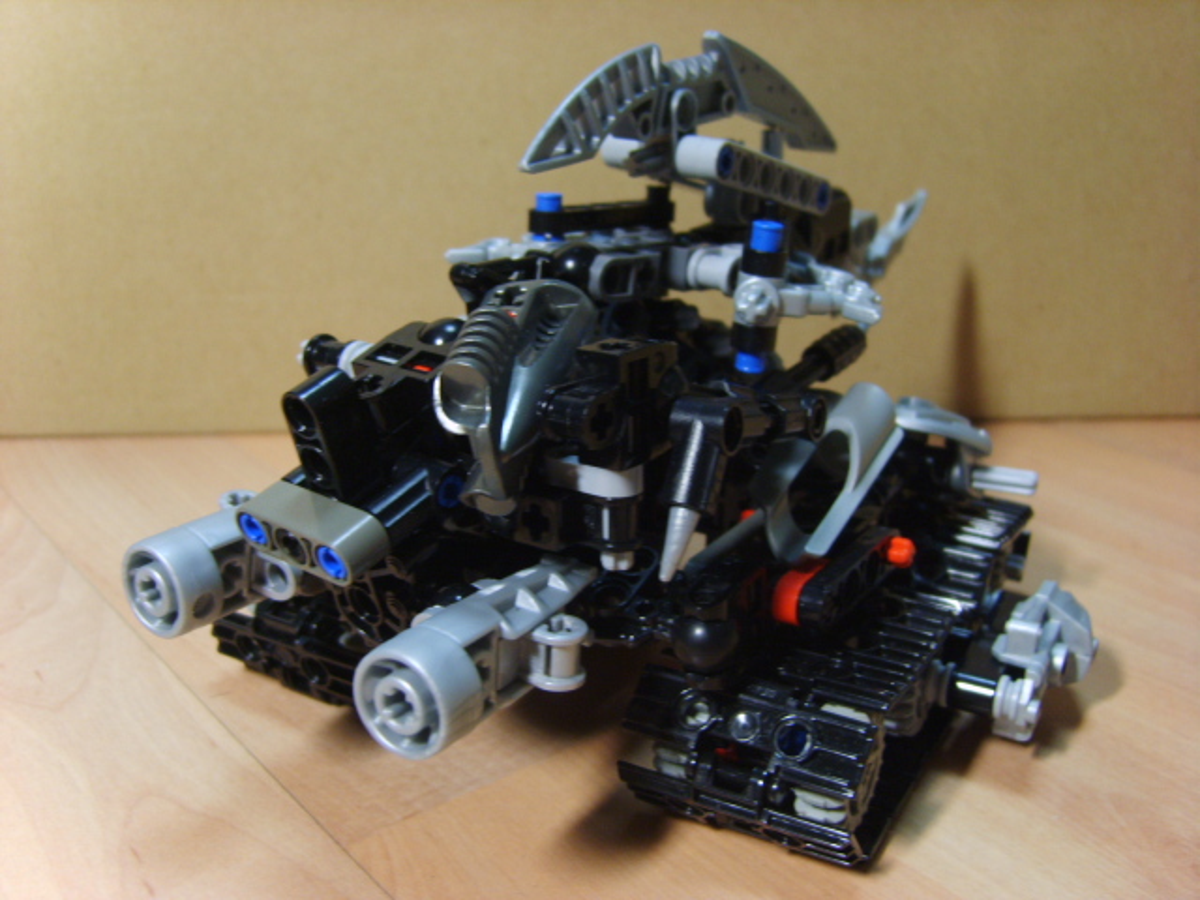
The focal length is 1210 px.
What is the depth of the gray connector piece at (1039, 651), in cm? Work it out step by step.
Endpoints: (1090, 617), (992, 731)
Physical size ≈ 2.6 cm
Size in the image = √((1090 − 992)² + (731 − 617)²) = 150 px
Distance = focal length × physical size ÷ size in the image = 1210 × 2.6 ÷ 150 = 21.0 cm
